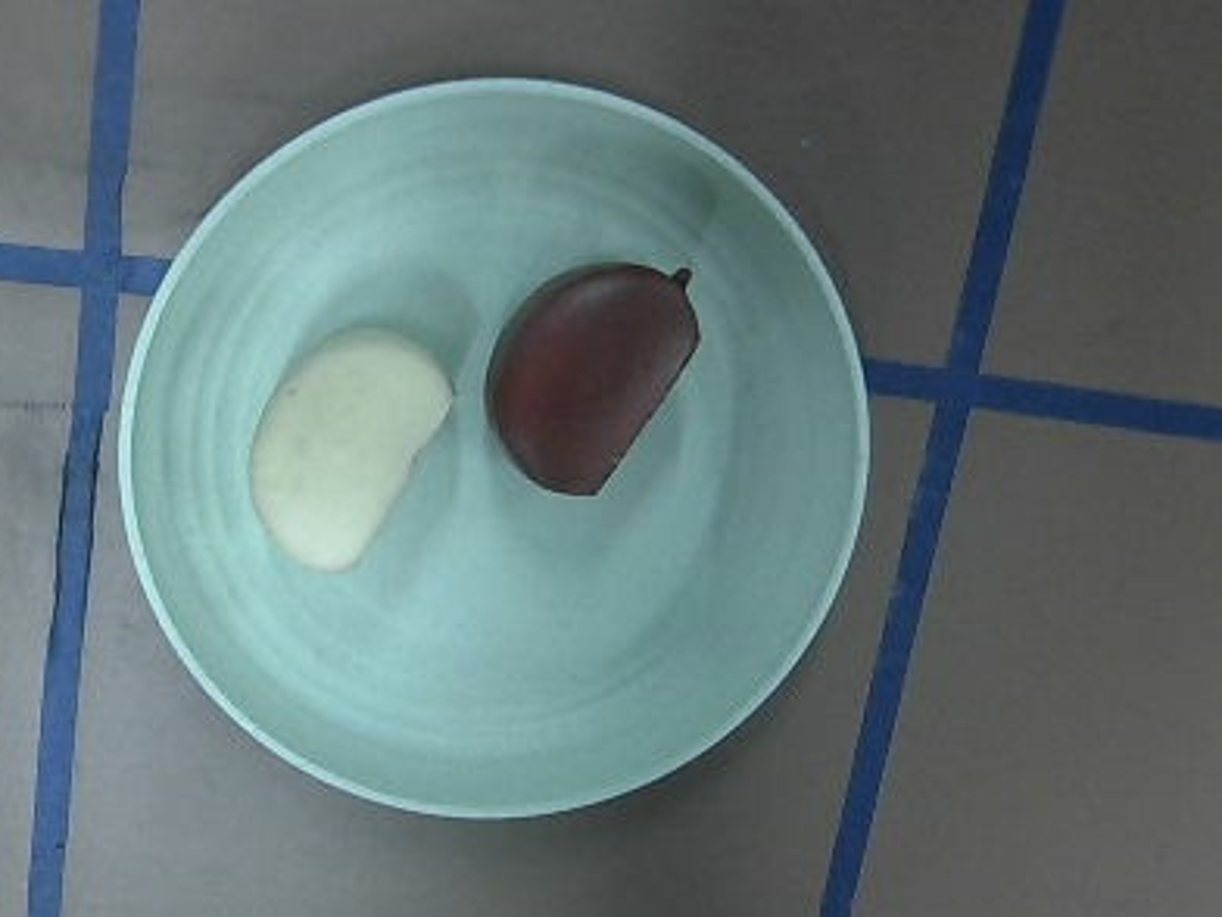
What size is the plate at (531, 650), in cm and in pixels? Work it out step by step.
Real size ≈ 19.8 cm
Opposite edges: (123, 447), (868, 447)
Apparent size = 868 - 123 = 745 px
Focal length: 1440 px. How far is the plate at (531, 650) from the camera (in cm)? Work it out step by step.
Depth = focal length × real size / apparent size = 1440 × 19.8 / 745 = 38.3 cm
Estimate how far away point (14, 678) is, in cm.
42.0
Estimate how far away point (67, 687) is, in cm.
42.2
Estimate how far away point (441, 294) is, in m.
0.39
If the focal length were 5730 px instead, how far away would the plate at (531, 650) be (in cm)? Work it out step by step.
Depth = focal length × real size / apparent size = 5730 × 19.8 / 745 = 152.3 cm
